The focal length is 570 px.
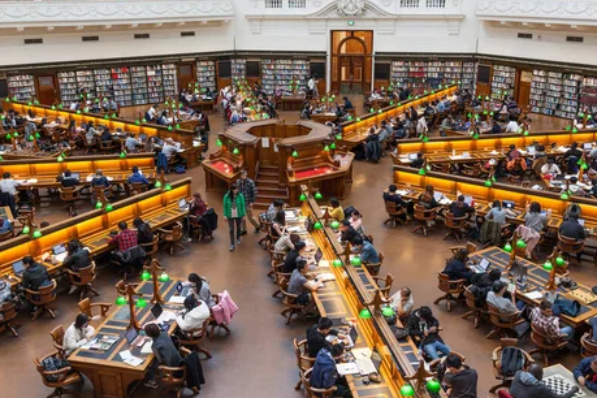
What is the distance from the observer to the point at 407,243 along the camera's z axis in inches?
458

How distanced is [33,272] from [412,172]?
8.26 m

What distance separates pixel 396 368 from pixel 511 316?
101 inches

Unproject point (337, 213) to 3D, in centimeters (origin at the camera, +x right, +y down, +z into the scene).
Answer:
(76, 29, 1113)

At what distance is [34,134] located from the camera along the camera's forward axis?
1662cm

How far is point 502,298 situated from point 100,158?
1026 cm

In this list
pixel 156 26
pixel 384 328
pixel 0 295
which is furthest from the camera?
pixel 156 26

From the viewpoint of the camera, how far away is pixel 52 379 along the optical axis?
698 cm

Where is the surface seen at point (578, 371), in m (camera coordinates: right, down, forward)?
(3.18, 1.96, 6.59)

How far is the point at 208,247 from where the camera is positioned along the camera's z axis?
11.6 metres

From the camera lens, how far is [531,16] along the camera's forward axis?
2089 centimetres

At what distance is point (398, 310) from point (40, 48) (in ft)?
64.6

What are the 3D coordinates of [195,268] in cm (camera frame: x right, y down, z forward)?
(-193, 131, 1074)

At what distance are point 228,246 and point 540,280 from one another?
589 cm

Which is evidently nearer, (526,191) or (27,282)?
(27,282)

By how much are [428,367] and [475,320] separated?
8.75 feet

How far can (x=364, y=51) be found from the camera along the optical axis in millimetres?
26099

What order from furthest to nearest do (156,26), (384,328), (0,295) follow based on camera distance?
(156,26) > (0,295) > (384,328)

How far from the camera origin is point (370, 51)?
2543 centimetres

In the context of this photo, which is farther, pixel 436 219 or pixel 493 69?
pixel 493 69

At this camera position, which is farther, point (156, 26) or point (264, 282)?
point (156, 26)

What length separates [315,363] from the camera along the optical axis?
261 inches

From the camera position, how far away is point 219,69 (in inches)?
1021
